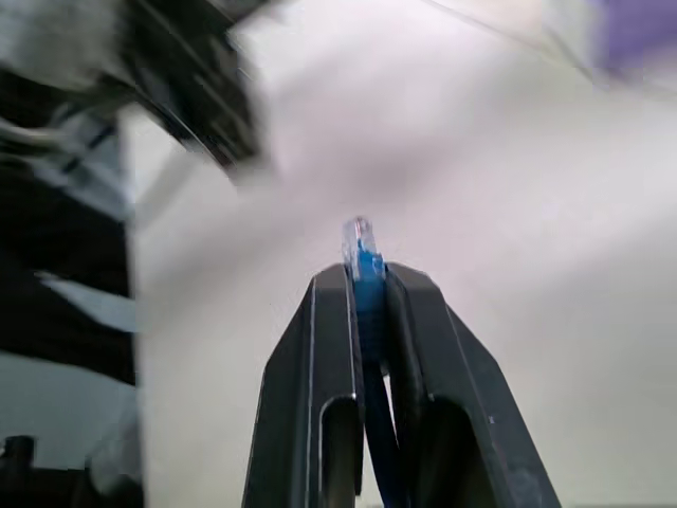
**Question:** camera to point [157, 469] distance pls
**Answer:** 26.5 cm

**Question:** What's the distance from my viewpoint to point [89, 339]?
**Answer:** 91.7 cm

**Question:** Need the camera-distance difference: point [389, 301] minus point [329, 362].
**Answer:** 2.0 cm

**Question:** What's the z-distance of point [479, 349] from the camera?
**Answer:** 6.6 cm

**Question:** Could you estimate how far point [568, 64] is from the camera?
**Answer:** 27.9 cm

